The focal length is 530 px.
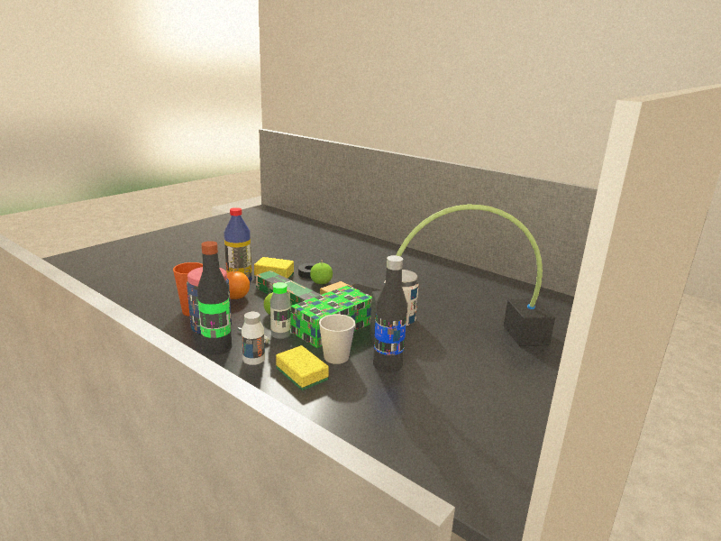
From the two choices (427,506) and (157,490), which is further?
(157,490)

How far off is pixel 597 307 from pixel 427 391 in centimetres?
51.8

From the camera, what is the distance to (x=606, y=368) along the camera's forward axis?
0.674 metres

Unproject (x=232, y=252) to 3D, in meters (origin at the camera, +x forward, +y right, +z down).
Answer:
(1.366, -0.330, -0.048)

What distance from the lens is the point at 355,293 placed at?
48.14 inches

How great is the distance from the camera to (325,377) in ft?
3.305

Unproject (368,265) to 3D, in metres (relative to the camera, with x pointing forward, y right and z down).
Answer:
(1.560, 0.023, -0.015)

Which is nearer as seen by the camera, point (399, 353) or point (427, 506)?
point (427, 506)

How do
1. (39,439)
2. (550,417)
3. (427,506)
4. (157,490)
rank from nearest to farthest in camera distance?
(427,506) → (550,417) → (157,490) → (39,439)

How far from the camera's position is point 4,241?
0.756m

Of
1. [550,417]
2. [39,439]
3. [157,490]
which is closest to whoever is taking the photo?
[550,417]

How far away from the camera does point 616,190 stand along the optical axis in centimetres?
47.0

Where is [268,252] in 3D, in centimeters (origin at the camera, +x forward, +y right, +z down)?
(163.1, -28.5, -5.7)

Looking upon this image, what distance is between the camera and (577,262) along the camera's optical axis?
1381 millimetres

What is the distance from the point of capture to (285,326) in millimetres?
1144

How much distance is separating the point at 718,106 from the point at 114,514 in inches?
43.14

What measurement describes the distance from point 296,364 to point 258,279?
420 mm

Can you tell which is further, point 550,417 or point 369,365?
point 369,365

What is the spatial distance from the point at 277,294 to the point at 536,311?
1.860 feet

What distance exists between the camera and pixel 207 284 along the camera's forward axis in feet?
3.371

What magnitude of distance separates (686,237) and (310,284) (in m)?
0.866

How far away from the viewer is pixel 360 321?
1196mm

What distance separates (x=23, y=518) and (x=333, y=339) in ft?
2.689
